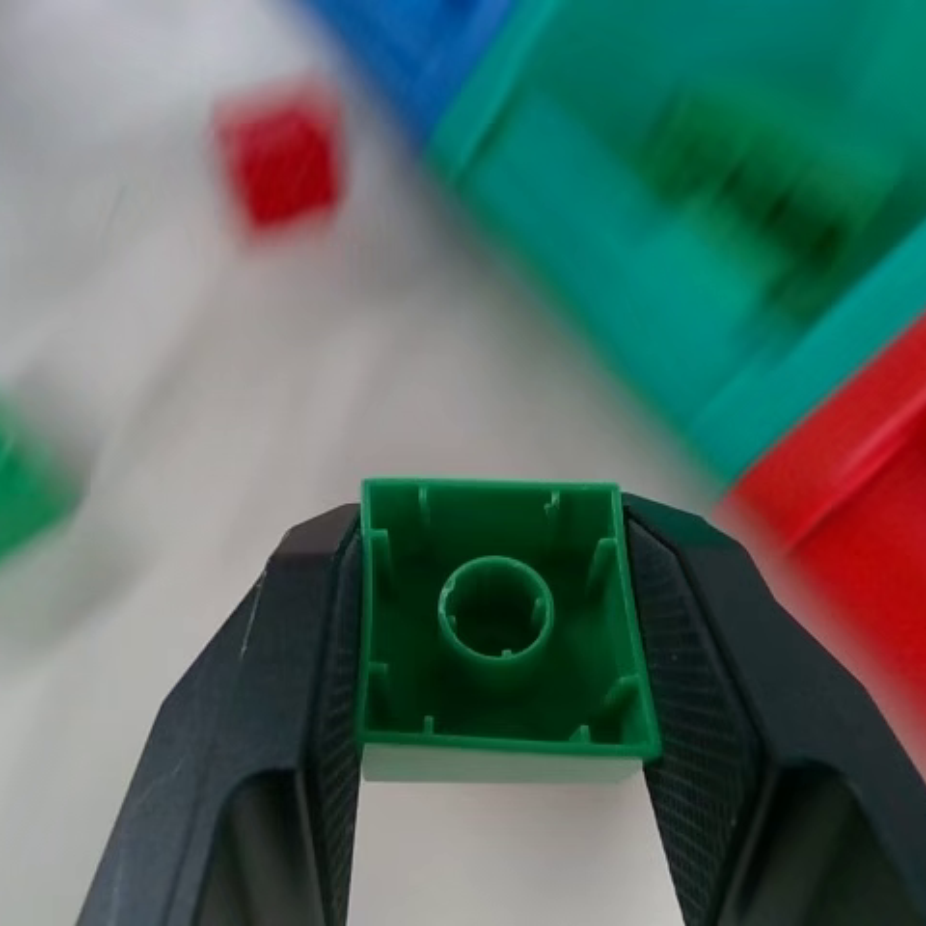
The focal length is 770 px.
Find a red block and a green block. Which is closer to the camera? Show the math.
Red block: pixel (278, 143), depth: about 20.1 cm
Green block: pixel (502, 670), depth: about 8.3 cm
Compare the depths: 8.3 < 20.1
Closer: green block
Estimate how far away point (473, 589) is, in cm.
9.2
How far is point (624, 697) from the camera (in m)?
0.080
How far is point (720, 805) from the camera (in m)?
0.063
